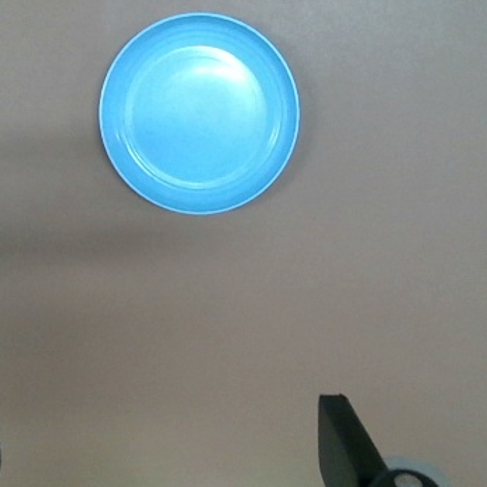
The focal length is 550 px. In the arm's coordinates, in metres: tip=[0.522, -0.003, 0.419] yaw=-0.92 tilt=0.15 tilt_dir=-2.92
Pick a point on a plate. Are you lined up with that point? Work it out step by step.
Plate: at (199, 96)
Where the gripper would land: (204, 168)
Offset right in the picture ~ -0.005 m
Offset up in the picture ~ 0.073 m
Picture right, in the arm's axes = (cos(yaw), sin(yaw)) = (cos(-0.92), sin(-0.92)) = (0.606, -0.796)
Picture up, in the arm's axes = (-sin(yaw), cos(yaw)) = (0.796, 0.606)
Move = offset right * picture right + offset up * picture up = -0.005 * (0.606, -0.796) + 0.073 * (0.796, 0.606) = (0.055, 0.048) m
Target = tip + move = (0.522, -0.003) + (0.055, 0.048) = (0.577, 0.045) m
Length of the move = sqrt(0.055**2 + 0.048**2) = 0.073 m
Lined up (within 0.02 m)? 0.073 >= 0.02, so no
